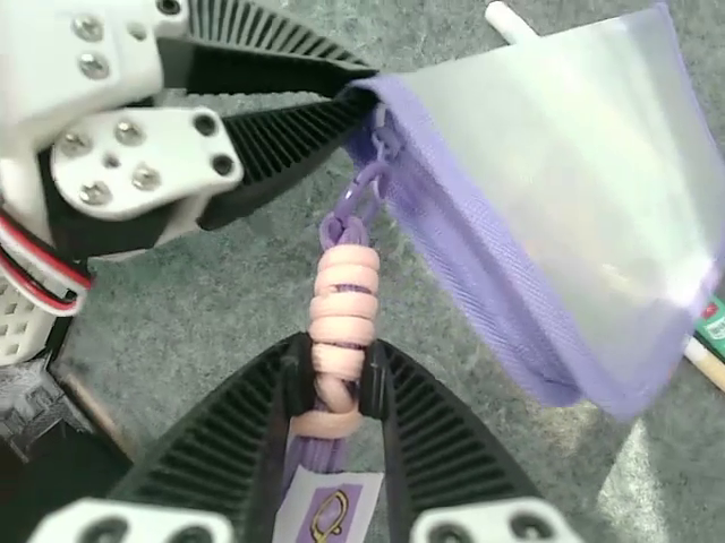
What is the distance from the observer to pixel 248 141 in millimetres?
129

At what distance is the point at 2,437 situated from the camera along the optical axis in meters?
0.251

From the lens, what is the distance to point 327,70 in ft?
0.494

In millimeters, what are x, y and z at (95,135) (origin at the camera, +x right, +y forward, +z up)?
(-55, 102, 27)

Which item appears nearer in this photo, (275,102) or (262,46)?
(262,46)

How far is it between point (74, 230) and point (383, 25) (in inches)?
8.50

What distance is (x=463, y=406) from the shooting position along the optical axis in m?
0.103

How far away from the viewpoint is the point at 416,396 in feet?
0.349

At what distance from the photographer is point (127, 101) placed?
108mm

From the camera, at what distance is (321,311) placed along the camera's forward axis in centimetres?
12.5

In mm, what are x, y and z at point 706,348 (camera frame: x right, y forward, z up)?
(182, 280, -42)

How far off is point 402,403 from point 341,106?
9.0 centimetres

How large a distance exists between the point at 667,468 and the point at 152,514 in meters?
0.299

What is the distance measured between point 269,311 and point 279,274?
0.020 meters

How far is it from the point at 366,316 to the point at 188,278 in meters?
0.167

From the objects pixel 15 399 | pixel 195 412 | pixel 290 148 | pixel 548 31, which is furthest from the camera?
pixel 548 31

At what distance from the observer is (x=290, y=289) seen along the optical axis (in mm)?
267

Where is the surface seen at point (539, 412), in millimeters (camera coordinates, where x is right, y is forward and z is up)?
(90, 280, -76)

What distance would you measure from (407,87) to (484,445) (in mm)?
104

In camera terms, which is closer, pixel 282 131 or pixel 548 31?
pixel 282 131

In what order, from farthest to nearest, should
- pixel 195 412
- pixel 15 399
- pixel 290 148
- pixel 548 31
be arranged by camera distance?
pixel 548 31, pixel 15 399, pixel 290 148, pixel 195 412

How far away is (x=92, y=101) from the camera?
0.326ft
